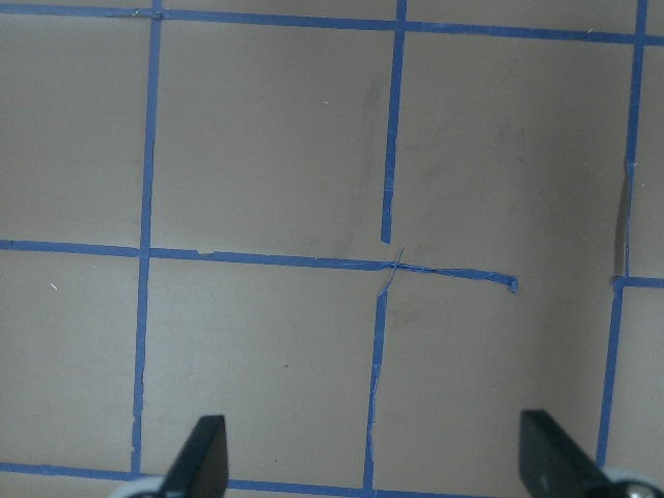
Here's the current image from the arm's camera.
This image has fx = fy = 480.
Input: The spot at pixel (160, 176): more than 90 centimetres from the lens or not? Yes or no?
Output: No.
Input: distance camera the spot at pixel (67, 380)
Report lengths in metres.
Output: 0.498 metres.
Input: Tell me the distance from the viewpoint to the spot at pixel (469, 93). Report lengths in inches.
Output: 18.7 inches.
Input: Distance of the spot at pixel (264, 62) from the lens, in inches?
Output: 18.8 inches.
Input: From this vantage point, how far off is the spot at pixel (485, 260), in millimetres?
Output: 484 millimetres.
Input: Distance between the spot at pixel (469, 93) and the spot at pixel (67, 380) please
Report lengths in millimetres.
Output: 501 millimetres.
